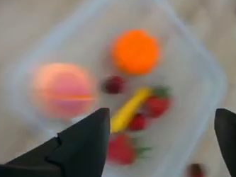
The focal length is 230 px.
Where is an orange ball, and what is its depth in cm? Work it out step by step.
Position in the image: (135, 51)
Edges: (135, 29), (135, 74)
Span in pixels = 74 - 29 = 45 px
Actual span ≈ 4.9 cm
Distance from the camera = focal length × actual span / span in pixels = 230 × 4.9 / 45 = 25.0 cm
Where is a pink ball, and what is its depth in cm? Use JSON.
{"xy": [63, 91], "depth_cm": 19.2}
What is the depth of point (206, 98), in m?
0.338
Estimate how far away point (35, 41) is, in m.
0.230
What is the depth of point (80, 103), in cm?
19.9
